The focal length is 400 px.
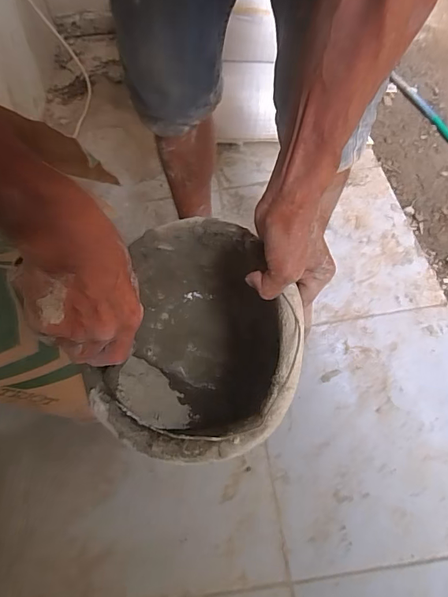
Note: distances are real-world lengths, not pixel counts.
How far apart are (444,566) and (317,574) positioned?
186 mm

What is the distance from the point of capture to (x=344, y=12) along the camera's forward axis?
0.290 metres

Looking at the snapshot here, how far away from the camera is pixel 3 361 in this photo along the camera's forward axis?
0.525m

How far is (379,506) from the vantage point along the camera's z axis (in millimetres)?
636

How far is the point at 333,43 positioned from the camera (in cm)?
30.0

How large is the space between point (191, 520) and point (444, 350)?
54.2 centimetres

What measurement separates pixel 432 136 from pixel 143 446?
1.164m

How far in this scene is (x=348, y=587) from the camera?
589 millimetres

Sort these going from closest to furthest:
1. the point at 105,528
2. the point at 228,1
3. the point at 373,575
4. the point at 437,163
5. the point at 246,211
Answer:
the point at 228,1 → the point at 373,575 → the point at 105,528 → the point at 246,211 → the point at 437,163

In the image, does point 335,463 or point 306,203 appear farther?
point 335,463

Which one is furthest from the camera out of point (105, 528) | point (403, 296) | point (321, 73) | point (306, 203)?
point (403, 296)

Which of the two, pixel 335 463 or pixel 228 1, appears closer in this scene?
pixel 228 1

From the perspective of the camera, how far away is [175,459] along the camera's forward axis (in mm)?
373

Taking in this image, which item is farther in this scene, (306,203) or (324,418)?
(324,418)

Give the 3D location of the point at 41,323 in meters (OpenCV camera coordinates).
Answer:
(-0.129, 0.017, 0.285)

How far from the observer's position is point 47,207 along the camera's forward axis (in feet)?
0.845

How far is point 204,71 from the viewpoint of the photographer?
508mm

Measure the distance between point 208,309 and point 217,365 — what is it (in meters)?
0.083

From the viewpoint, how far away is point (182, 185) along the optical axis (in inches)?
27.17

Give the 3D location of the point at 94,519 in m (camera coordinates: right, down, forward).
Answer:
(-0.214, 0.364, 0.665)

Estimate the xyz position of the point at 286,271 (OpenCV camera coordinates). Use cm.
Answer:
(5.5, -2.4, 35.7)

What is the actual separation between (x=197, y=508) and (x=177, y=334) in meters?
0.316

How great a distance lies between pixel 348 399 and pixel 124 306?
1.759ft
